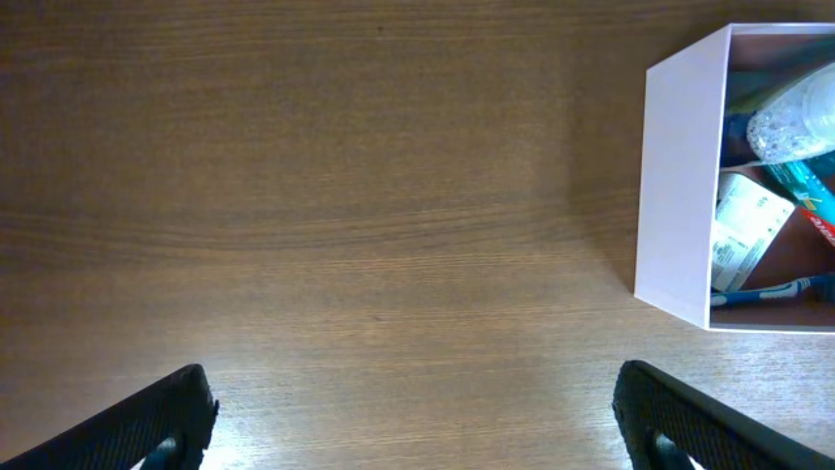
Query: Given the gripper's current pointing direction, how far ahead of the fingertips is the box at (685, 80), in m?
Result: approx. 0.240 m
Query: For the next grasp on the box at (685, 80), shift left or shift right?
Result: right
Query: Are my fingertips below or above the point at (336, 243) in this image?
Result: below
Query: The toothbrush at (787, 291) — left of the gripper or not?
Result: no
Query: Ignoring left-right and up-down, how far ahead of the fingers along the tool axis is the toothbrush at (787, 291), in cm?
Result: approx. 21.2 cm
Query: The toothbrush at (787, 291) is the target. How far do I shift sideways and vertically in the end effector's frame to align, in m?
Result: right: 0.295 m; down: 0.115 m
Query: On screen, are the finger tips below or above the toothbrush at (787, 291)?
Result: below
